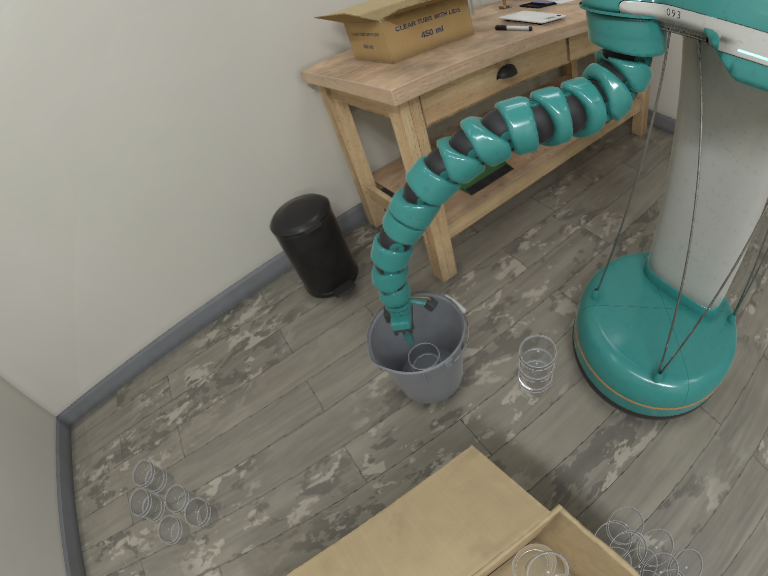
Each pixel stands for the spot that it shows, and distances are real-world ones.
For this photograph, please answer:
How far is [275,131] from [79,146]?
77.0 centimetres

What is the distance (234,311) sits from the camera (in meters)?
1.740

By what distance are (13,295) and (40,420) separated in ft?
2.181

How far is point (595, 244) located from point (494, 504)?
46.27 inches

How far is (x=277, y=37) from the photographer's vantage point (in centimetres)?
123.1

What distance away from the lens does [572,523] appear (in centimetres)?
55.6

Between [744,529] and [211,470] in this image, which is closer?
[744,529]

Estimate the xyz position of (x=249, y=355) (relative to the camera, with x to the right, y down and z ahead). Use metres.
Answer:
(-0.549, 0.276, 1.534)

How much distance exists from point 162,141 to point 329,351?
1006 mm

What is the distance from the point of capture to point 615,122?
65.07 inches

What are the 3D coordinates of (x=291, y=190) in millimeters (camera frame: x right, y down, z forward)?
(-397, -419, 1630)

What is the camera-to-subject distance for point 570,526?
0.573 metres

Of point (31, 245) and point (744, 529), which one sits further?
point (31, 245)

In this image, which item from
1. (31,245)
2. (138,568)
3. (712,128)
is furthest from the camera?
(31,245)

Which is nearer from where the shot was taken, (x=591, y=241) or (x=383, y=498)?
(x=383, y=498)

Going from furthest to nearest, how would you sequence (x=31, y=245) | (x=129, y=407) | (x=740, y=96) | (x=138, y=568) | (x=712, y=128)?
(x=129, y=407), (x=31, y=245), (x=138, y=568), (x=712, y=128), (x=740, y=96)

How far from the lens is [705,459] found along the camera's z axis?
0.792 m

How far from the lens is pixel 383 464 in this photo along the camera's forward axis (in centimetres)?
110.0

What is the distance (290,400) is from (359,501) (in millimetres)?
457

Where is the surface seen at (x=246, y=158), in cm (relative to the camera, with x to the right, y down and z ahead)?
(-54.4, -51.3, 144.2)

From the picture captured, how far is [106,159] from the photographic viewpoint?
1.125 m

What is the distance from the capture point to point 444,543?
24.07 inches

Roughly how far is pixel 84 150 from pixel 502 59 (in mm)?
1437
